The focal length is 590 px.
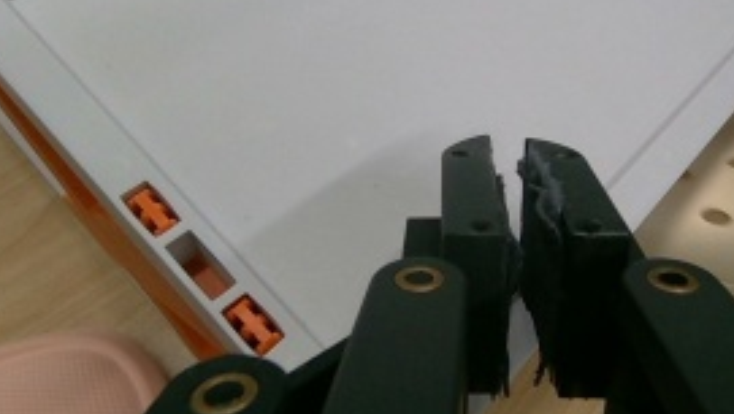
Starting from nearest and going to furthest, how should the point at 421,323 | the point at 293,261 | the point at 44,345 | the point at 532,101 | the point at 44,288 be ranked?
the point at 421,323, the point at 293,261, the point at 532,101, the point at 44,345, the point at 44,288

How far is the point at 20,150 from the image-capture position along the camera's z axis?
29.8 centimetres

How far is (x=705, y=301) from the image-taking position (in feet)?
0.21

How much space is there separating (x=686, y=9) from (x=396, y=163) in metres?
0.09

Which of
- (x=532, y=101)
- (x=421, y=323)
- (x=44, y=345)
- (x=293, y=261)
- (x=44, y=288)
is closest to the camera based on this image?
(x=421, y=323)

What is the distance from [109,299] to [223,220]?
0.19m

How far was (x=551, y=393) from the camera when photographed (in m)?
0.26

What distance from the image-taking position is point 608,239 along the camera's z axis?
0.07 metres

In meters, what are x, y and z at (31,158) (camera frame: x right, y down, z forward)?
(-0.150, -0.023, 0.288)

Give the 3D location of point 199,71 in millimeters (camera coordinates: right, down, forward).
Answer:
(-32, -27, 120)

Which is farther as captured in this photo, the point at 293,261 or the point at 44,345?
the point at 44,345

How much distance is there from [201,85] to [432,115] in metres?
0.04

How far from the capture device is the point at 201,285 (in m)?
0.10

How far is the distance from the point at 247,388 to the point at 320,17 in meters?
0.09

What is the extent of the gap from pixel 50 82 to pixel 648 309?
107 mm

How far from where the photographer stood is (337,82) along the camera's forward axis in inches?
4.81

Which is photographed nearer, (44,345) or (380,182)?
(380,182)

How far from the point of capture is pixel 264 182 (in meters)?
0.11

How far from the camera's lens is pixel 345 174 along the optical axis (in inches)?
4.44

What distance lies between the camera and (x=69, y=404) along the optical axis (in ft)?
0.81

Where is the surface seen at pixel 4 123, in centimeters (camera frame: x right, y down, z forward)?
(-16.5, -3.9, 29.4)

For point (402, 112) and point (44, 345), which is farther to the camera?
point (44, 345)

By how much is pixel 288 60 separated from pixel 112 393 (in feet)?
0.58
